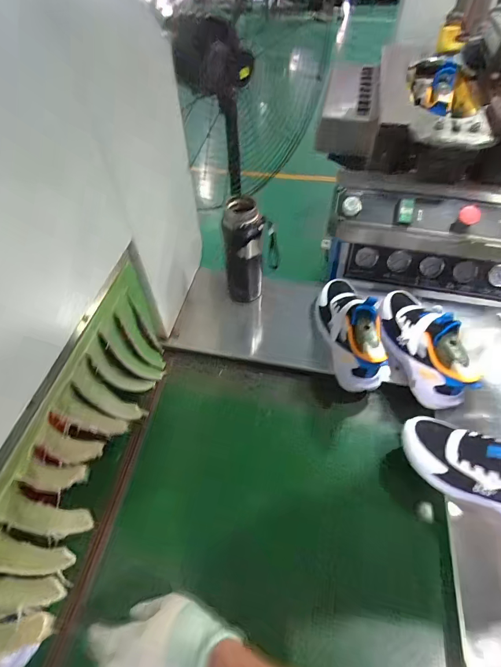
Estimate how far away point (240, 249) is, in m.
0.710
